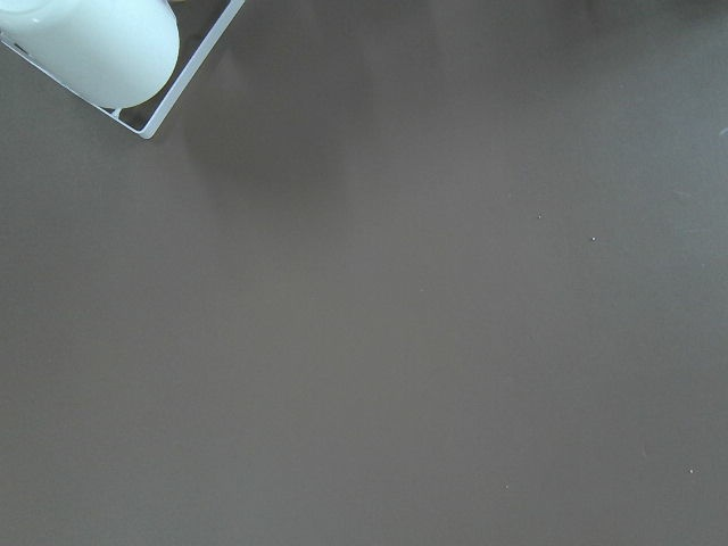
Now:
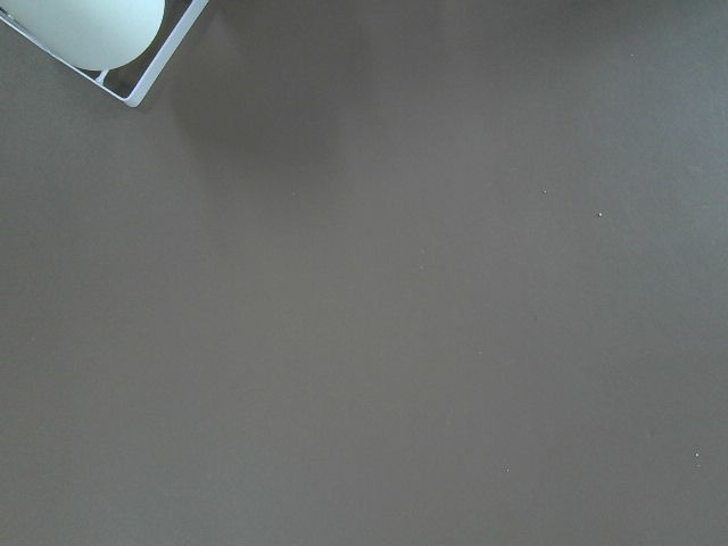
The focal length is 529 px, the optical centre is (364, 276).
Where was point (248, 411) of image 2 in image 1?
[256, 429]
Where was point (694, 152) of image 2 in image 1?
[683, 179]
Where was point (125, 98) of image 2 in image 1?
[139, 131]
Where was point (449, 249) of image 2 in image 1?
[449, 273]
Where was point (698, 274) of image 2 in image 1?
[690, 296]
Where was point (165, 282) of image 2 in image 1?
[177, 306]
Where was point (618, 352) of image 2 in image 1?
[613, 371]
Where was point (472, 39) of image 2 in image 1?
[469, 72]
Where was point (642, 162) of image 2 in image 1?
[633, 188]
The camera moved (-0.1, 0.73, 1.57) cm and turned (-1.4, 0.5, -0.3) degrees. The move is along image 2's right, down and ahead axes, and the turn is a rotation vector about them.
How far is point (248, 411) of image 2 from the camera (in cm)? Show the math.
In image 1: (256, 429)
Lens distortion: small
With the camera's turn undone = (256, 429) rotated by (1.4, -0.5, 0.3) degrees = (251, 415)
Disparity in y = 415 - 411 = 4 px, too small to triangulate
Depth ≈ 36.4 cm
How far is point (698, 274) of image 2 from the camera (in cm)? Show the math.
In image 1: (690, 296)
Lens distortion: small
With the camera's turn undone = (690, 296) rotated by (1.4, -0.5, 0.3) degrees = (683, 285)
Disparity in x = 683 - 698 = -15 px
Pixels from centre = 683 - 364 = 319 px
Depth = (focal length * move right - pixels from centre * move ahead) / disparity = (529 * (-0.1) - 319 * 1.57) / (-15) = (-52.9 - 500.83) / (-15) = -553.73 / (-15) = 36.9 cm
